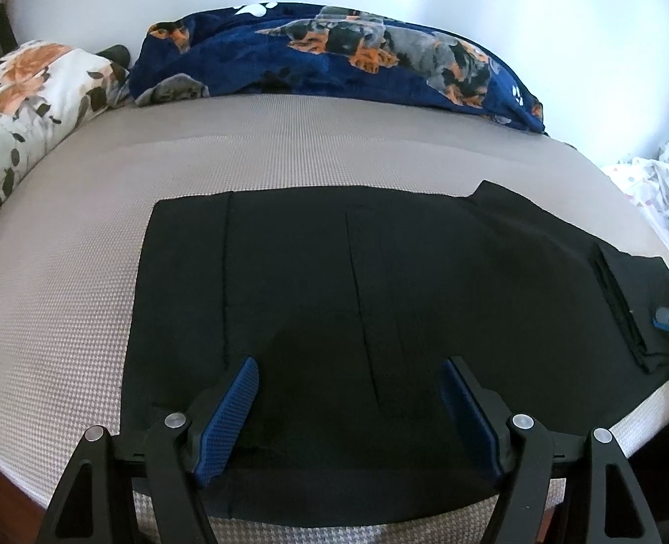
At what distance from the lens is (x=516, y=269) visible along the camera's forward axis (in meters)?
0.190

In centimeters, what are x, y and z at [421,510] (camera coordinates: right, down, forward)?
(3.5, 9.7, 9.3)

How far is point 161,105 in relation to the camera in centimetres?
38.6

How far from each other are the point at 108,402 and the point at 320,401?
11.2 centimetres

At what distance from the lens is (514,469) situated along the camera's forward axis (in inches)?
1.99

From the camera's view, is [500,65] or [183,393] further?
[500,65]

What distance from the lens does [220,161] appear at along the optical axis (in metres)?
0.270

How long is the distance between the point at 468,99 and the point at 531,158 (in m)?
0.165

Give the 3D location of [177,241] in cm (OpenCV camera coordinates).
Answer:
(-7.9, -1.5, 13.9)

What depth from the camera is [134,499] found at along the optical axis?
85 millimetres

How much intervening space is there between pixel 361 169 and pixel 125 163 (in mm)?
255

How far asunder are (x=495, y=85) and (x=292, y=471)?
0.646m

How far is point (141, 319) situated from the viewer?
11.8cm

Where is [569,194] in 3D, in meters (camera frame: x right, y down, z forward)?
(0.367, -0.125, 0.364)

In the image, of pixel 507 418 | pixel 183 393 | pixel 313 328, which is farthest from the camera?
pixel 313 328

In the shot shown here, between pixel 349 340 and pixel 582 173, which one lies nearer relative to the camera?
pixel 349 340

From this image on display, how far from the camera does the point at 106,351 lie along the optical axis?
0.433 ft

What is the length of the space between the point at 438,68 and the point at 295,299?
498 mm

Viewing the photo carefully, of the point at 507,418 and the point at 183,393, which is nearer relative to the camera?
the point at 507,418

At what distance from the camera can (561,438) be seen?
58 millimetres

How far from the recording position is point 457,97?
46.5 cm

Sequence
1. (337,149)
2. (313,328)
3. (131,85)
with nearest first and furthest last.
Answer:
(313,328)
(337,149)
(131,85)

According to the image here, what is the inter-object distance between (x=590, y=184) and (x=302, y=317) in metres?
0.640
